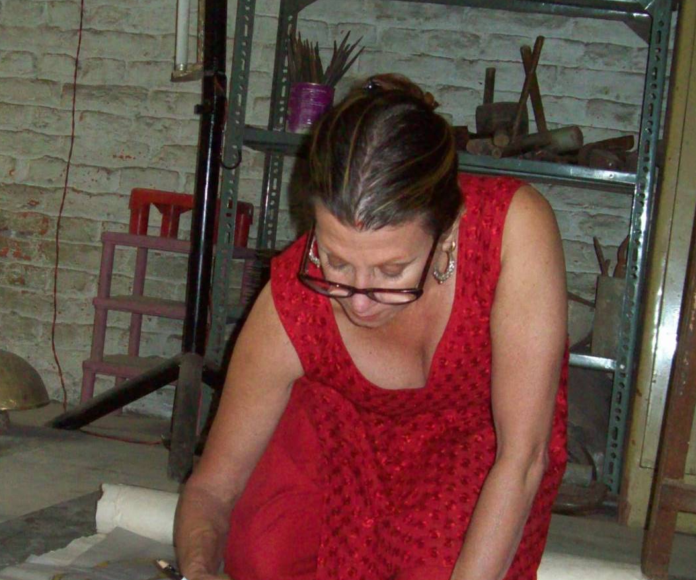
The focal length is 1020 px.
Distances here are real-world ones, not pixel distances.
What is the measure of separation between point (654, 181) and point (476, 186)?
1.75m

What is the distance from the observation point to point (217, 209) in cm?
304

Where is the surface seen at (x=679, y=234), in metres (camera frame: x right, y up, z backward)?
(0.85, 0.14, -2.69)

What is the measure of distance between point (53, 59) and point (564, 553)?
9.23 feet

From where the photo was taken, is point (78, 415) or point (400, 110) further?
point (78, 415)

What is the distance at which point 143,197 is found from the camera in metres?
3.75

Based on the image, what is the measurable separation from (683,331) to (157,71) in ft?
8.12

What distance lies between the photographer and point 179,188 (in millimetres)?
3948

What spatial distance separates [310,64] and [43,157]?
49.6 inches

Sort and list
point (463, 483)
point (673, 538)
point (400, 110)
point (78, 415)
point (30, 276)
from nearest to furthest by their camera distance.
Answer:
point (400, 110) < point (463, 483) < point (673, 538) < point (78, 415) < point (30, 276)

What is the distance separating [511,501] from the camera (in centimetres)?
149

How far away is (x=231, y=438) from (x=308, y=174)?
52 centimetres

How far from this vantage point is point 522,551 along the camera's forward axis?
5.78 feet

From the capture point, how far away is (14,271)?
4.07 meters

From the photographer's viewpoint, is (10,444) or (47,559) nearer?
(47,559)

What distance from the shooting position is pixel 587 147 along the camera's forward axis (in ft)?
10.5

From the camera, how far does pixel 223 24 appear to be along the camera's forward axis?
9.39 feet

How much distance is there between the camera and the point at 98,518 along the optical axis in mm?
2024

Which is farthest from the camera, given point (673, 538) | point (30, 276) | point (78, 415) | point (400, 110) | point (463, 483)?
point (30, 276)

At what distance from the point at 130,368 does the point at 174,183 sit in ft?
2.62

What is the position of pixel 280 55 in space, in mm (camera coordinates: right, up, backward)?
(-247, 855, -3743)

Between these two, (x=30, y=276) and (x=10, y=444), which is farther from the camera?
(x=30, y=276)

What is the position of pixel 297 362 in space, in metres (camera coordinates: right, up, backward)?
(-0.09, -0.12, -1.72)
